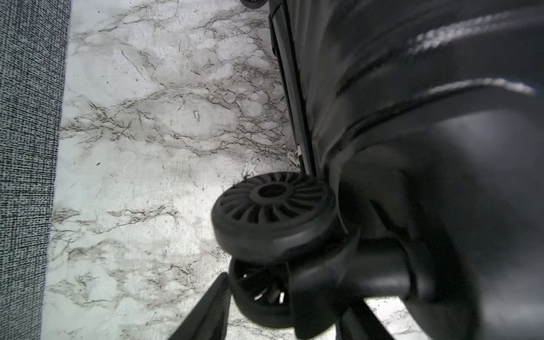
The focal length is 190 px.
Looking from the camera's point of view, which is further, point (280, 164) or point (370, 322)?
point (280, 164)

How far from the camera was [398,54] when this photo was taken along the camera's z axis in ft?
0.183

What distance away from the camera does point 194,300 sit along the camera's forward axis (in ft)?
0.818

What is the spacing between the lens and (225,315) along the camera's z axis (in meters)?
0.086

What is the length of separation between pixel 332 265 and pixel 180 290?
26.7cm

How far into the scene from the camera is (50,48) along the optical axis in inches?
11.38

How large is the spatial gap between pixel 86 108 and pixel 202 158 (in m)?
0.190

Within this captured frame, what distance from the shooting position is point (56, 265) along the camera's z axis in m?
0.260

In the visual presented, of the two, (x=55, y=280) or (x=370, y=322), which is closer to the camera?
(x=370, y=322)

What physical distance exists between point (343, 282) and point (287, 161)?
204mm

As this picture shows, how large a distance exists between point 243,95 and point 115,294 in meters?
0.307

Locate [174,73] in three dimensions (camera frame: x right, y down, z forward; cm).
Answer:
(-15.2, -13.8, 28.1)

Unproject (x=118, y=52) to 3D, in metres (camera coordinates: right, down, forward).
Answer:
(-0.240, -0.171, 0.287)

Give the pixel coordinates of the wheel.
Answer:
(273, 206)

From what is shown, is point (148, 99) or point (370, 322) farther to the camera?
point (148, 99)

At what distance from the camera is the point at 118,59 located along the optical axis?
28.6 centimetres

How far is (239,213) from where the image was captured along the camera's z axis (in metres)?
0.076

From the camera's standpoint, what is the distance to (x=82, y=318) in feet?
0.826
